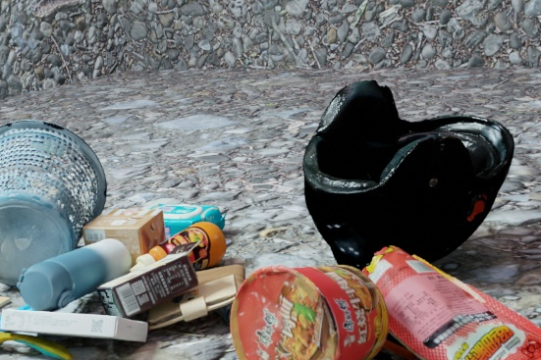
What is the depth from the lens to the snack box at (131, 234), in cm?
133.9
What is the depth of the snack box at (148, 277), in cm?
112.9
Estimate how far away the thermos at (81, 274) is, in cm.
119.1
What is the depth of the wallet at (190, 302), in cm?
111.2
